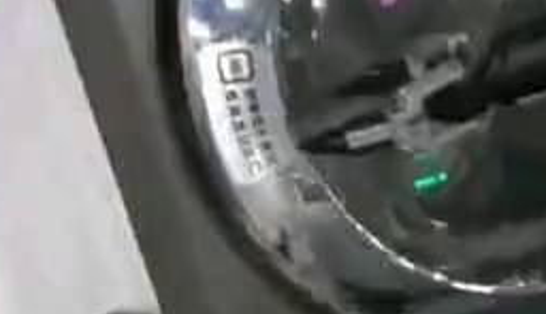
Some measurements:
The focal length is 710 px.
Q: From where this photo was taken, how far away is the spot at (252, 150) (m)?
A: Depth: 0.536 m.
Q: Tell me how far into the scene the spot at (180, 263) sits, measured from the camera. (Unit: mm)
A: I'd say 584 mm.
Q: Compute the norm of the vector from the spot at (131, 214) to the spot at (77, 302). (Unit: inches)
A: roughly 36.6 in
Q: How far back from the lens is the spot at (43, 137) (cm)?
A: Depth: 142.4 cm.
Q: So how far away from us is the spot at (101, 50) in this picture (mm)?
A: Somewhere near 563 mm.
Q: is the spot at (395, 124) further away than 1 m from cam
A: No.
